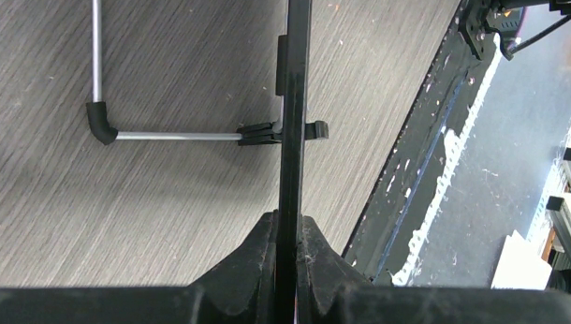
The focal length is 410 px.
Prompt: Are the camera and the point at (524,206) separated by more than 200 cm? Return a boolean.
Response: False

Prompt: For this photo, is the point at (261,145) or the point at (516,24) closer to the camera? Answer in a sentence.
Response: It looks like the point at (261,145) is nearer.

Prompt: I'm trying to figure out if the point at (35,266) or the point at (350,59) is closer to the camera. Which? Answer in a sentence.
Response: The point at (35,266) is the nearer one.

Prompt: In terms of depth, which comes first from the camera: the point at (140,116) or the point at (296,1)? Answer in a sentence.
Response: I'd say the point at (296,1).

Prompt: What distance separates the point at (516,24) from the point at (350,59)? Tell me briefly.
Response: Straight line: 34.6 cm.

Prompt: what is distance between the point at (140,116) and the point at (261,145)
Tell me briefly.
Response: Approximately 9.9 cm.

